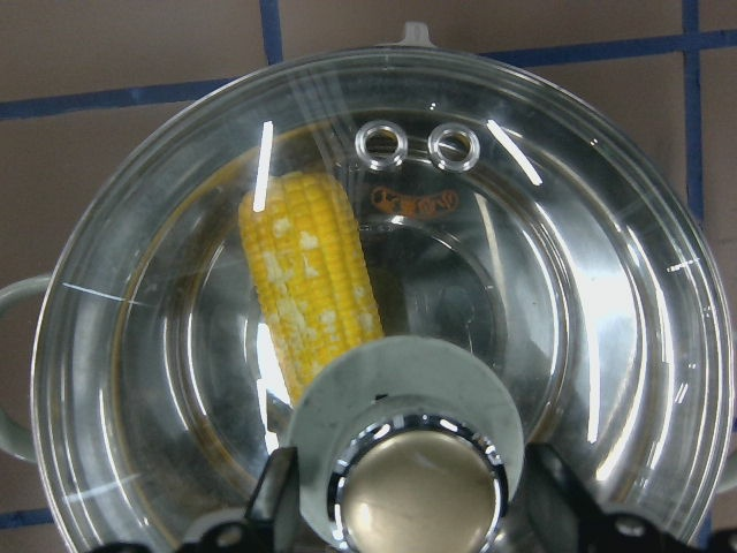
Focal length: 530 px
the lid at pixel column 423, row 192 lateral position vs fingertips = 1.2 centimeters to the right
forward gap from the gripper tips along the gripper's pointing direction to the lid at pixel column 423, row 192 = 9.9 centimeters
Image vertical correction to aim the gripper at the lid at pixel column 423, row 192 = Up
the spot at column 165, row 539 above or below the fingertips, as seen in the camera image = Below
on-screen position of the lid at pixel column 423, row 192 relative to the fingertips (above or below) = Above
